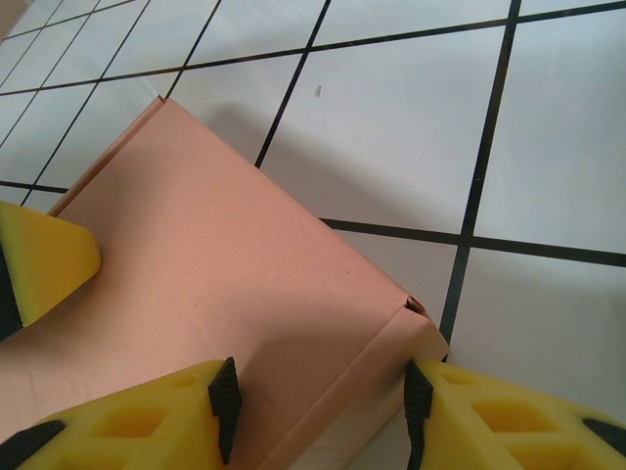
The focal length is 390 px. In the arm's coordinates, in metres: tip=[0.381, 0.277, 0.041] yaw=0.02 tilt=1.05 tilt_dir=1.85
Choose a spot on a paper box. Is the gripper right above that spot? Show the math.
Paper box: at (220, 268)
Where the gripper would land: (321, 381)
Error right in the image: about -0.028 m
Error up in the image: about 0.033 m
Image right, in the arm's axes = (cos(yaw), sin(yaw)) = (cos(0.02), sin(0.02)) = (1.000, 0.020)
Image up, in the arm's axes = (-sin(yaw), cos(yaw)) = (-0.020, 1.000)
Move = error right * image right + error up * image up = -0.028 * (1.000, 0.020) + 0.033 * (-0.020, 1.000) = (-0.029, 0.032) m
Goal = tip + move = (0.381, 0.277) + (-0.029, 0.032) = (0.352, 0.309) m
Distance to move = sqrt((-0.029)^2 + 0.032^2) = 0.043 m
Lined up (within 0.02 m)? 0.043 >= 0.02, so no
